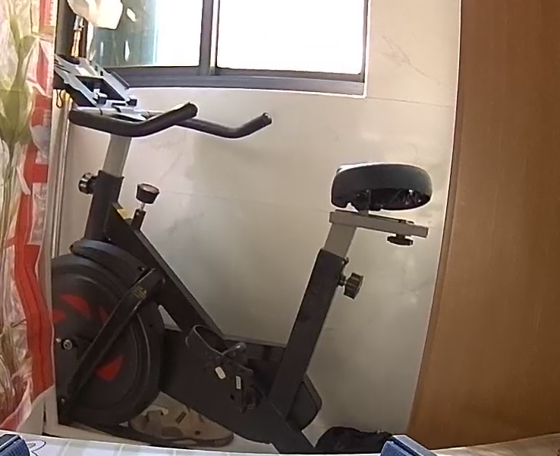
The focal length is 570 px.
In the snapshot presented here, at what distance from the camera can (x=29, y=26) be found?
3.380 ft

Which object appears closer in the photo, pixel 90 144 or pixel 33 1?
pixel 33 1

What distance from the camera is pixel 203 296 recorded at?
1554 mm

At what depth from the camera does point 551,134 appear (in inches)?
26.51

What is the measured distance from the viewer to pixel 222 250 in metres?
1.537

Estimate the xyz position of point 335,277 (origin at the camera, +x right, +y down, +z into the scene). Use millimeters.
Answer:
(111, 96, 1132)

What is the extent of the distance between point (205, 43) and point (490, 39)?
1.078 metres

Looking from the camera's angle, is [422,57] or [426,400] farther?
[422,57]

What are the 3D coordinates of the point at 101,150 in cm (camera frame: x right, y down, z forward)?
(-51.0, -23.2, 159.0)

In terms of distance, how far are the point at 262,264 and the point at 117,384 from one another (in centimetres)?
49.0

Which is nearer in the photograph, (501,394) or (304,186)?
(501,394)

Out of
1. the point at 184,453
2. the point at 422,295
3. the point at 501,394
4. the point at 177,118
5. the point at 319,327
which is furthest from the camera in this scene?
the point at 422,295

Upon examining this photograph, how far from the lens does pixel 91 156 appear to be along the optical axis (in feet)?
5.297

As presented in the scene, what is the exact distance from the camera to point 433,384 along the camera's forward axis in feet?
2.536

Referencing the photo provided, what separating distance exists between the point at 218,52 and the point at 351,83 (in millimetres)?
433

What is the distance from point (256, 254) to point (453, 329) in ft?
2.687

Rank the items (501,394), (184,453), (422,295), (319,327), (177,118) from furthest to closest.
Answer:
(422,295) > (319,327) > (177,118) > (501,394) > (184,453)

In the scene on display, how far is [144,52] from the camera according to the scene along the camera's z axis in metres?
1.686

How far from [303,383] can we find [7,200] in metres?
0.736

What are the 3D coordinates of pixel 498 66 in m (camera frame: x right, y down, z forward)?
(0.287, -0.215, 0.688)

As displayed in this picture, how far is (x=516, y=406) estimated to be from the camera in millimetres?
729

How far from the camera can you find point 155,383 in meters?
1.320

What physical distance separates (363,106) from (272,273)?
494 millimetres
